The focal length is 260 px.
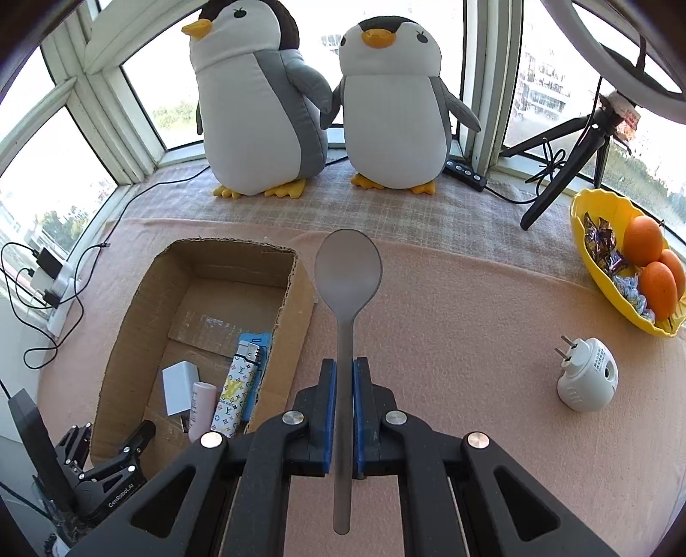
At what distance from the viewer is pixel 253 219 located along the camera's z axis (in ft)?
1.028

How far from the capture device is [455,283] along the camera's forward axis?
0.233m

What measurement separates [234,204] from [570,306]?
437mm

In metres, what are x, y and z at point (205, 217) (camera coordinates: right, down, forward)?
(-0.201, -0.117, 0.335)

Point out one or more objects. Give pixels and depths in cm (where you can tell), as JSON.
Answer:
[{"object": "white round plug adapter", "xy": [588, 377]}, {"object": "tripod", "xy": [568, 173]}, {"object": "yellow bowl", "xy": [600, 214]}, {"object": "open cardboard box", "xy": [223, 256], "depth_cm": 23.1}, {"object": "grey metal spoon", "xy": [348, 274], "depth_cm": 13.8}]

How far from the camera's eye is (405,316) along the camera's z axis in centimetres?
22.5

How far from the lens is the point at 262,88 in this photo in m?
0.209

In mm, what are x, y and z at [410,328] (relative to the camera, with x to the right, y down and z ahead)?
(56, 26, 220)

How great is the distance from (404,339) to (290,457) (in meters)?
0.166

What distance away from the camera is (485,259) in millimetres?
244

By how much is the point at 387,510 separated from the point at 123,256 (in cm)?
51.1

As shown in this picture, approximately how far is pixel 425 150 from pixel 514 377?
239 millimetres

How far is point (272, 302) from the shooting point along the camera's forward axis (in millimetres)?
242

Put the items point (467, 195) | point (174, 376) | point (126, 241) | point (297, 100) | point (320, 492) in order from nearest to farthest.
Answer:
point (320, 492), point (174, 376), point (297, 100), point (467, 195), point (126, 241)

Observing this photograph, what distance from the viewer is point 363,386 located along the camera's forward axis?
96 mm

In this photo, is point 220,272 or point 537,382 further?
point 220,272

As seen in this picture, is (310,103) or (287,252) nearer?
(287,252)

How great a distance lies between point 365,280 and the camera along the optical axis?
0.136m
